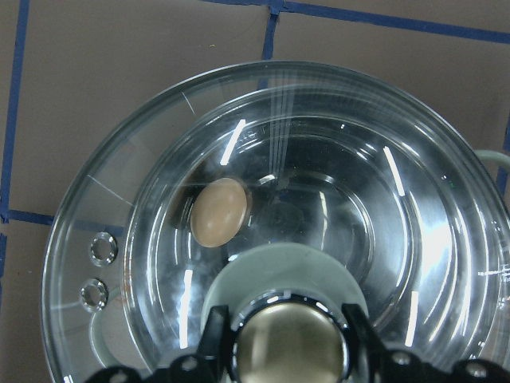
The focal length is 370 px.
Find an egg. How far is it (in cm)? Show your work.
Pixel: (220, 207)
Opposite edges: (202, 245), (234, 180)
Apparent span = sqrt((234 - 202)**2 + (245 - 180)**2) = 72 px
Actual span ~ 5.4 cm
Depth = focal length * actual span / apparent span = 370 * 5.4 / 72 = 27.8 cm
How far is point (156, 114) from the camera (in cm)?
20.4
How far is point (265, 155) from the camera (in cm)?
25.3
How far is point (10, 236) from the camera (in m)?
0.37
